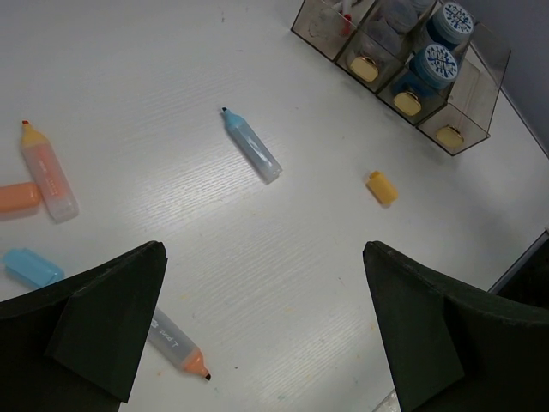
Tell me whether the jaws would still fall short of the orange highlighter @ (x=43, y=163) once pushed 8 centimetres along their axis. yes
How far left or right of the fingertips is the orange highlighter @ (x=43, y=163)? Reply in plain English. The side offset from the fingertips to the orange highlighter @ (x=43, y=163) works out to 21.0 centimetres left.
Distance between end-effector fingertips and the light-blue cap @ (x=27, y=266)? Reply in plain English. The straight-line distance between the gripper tips and the light-blue cap @ (x=27, y=266) is 24.1 centimetres.
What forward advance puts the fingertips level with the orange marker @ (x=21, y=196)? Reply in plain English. Moving straight along its axis, the tool tip reaches the level of the orange marker @ (x=21, y=196) after 11.1 centimetres.
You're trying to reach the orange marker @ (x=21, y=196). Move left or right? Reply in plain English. With respect to the fingers, the orange marker @ (x=21, y=196) is located on the left.
